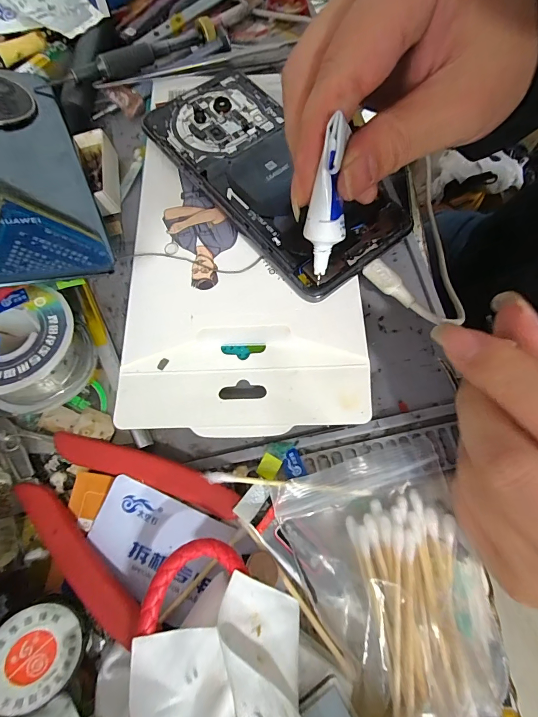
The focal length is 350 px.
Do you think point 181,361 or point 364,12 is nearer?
point 364,12

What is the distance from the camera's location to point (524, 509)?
107 mm

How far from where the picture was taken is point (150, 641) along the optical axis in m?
0.11

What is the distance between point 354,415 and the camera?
0.509ft

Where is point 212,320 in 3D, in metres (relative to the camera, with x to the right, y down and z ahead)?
(-0.029, -0.019, 0.176)

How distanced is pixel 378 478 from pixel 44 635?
0.460ft

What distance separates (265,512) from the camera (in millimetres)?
146

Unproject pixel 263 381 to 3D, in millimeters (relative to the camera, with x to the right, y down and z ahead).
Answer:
(-3, 11, 165)

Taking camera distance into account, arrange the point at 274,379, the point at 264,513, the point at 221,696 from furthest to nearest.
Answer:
the point at 274,379 → the point at 264,513 → the point at 221,696

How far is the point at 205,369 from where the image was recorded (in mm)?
169

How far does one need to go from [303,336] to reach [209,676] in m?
0.13

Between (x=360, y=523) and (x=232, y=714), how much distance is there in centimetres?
7.5

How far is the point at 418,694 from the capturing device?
121 millimetres

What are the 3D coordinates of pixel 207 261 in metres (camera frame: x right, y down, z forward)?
(-0.033, -0.052, 0.186)

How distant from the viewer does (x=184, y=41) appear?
0.24m

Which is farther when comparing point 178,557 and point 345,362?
point 345,362

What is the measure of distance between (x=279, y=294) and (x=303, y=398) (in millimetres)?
56

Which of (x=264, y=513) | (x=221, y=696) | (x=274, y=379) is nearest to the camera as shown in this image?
(x=221, y=696)

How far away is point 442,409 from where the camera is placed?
0.544 feet

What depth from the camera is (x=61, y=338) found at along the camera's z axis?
0.15 metres

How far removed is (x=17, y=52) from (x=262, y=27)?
0.555 ft

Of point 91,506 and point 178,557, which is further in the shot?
point 91,506

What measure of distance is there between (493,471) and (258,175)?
17.8cm
